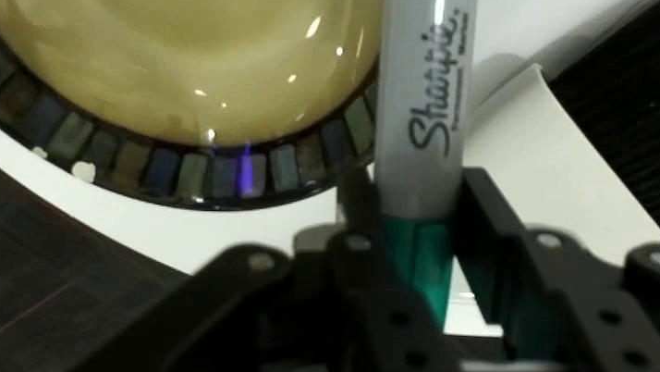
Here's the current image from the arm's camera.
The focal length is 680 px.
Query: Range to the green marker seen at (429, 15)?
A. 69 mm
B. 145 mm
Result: B
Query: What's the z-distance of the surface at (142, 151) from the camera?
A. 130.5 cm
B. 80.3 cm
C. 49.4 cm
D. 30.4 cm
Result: D
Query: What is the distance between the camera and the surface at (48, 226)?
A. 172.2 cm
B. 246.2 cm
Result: A
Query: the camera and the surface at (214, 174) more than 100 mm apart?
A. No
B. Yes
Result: B
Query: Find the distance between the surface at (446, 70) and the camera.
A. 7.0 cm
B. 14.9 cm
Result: B
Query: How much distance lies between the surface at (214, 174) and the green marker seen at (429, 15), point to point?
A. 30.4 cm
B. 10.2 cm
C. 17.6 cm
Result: C
